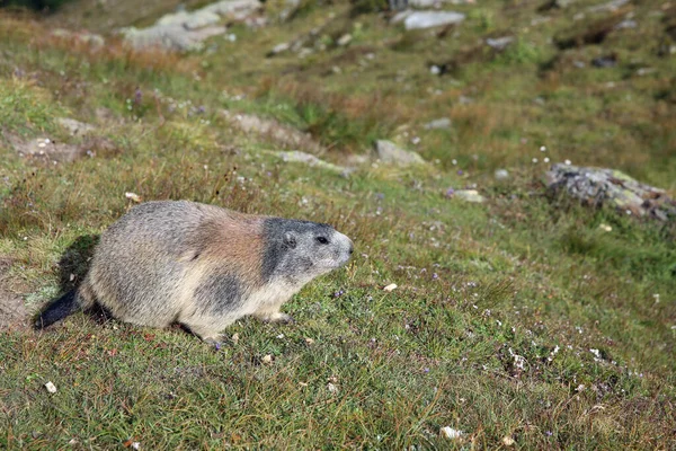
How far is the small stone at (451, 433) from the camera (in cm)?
408.2
